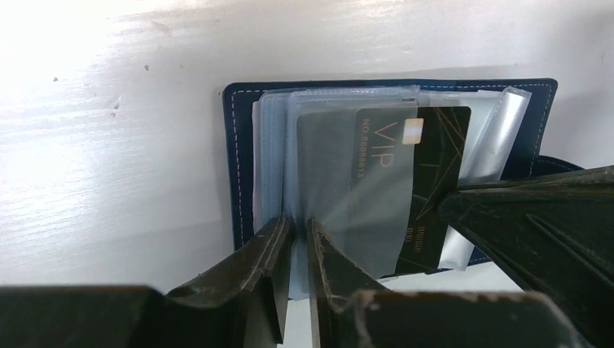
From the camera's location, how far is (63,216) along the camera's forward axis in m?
0.125

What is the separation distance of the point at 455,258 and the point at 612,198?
0.257 ft

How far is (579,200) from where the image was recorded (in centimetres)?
12.9

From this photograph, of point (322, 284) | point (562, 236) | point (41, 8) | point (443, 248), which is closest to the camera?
point (322, 284)

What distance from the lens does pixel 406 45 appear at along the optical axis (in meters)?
0.153

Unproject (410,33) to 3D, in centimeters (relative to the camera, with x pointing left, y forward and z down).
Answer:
(-4.4, 15.2, -6.0)

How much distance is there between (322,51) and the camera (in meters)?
0.141

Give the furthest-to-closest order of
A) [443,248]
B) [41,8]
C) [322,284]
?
1. [443,248]
2. [41,8]
3. [322,284]

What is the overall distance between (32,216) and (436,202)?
164mm

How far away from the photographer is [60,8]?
0.356 ft

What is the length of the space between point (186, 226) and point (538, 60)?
191 mm

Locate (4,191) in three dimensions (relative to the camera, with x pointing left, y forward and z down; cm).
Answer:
(10.1, 11.7, 0.6)

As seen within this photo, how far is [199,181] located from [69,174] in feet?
0.144

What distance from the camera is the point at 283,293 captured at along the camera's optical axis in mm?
131

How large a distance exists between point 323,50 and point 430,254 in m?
0.112

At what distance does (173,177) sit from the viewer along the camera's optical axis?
0.443 feet

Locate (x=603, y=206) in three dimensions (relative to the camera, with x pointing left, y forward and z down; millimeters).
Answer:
(-106, 124, 12)

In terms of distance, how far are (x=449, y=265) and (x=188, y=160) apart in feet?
0.470

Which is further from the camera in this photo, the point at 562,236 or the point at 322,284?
the point at 562,236

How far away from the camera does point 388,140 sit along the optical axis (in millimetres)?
147

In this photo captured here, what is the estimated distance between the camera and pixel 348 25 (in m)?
0.142

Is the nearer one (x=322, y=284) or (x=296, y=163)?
(x=322, y=284)

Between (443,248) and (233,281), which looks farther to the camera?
(443,248)
